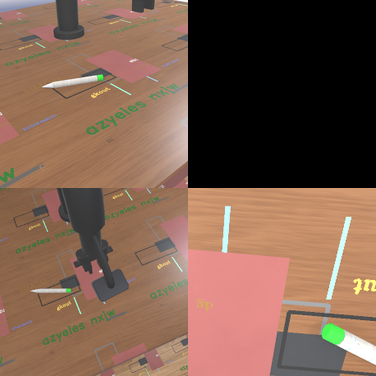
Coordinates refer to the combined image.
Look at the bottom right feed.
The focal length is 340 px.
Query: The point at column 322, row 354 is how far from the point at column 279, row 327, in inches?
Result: 1.6 inches
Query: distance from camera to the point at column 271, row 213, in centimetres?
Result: 21.2 centimetres
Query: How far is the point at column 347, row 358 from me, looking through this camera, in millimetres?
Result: 262 millimetres
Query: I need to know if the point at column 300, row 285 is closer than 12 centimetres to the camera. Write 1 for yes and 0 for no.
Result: 0
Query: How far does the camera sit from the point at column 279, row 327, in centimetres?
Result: 24.5 centimetres
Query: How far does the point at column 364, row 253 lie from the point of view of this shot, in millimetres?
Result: 229 millimetres
